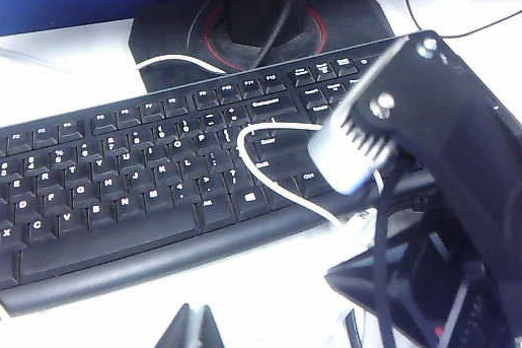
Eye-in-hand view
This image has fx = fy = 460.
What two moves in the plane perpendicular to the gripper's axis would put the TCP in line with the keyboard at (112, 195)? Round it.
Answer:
left: 8 centimeters and down: 12 centimeters
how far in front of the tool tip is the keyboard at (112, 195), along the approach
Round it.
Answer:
19 centimeters
